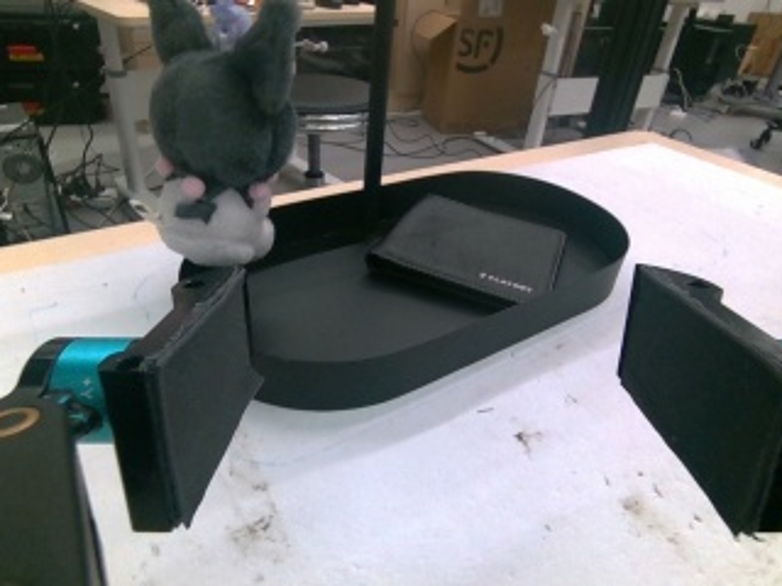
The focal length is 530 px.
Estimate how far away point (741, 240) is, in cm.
43.4
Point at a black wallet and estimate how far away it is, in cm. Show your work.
Position in the image: (465, 250)
Opposite edges: (392, 230), (554, 276)
Apparent size = sqrt((554 - 392)^2 + (276 - 230)^2) = 168 px
Actual size ≈ 10.8 cm
Distance = focal length * actual size / apparent size = 530 * 10.8 / 168 = 34.1 cm
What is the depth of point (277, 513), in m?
0.201
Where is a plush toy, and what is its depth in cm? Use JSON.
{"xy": [223, 120], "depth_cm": 23.1}
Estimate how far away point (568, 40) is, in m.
2.398
